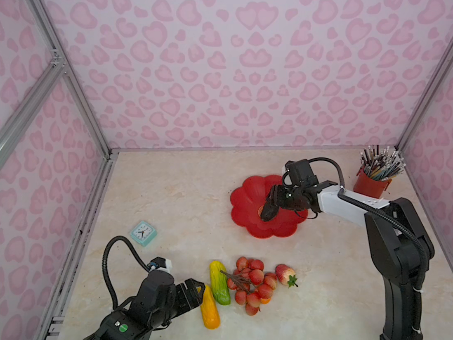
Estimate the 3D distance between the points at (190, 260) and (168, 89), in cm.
58.0
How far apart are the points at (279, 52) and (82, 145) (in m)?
0.761
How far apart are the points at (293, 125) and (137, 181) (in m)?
0.626
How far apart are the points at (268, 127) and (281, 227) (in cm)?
40.0
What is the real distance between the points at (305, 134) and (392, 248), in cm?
74.5
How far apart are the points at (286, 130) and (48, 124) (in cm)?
80.9
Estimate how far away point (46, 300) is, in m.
0.907
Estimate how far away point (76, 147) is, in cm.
107.6
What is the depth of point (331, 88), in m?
1.071
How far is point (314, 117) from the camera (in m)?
1.163
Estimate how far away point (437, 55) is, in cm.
97.9
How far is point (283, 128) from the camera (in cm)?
120.4
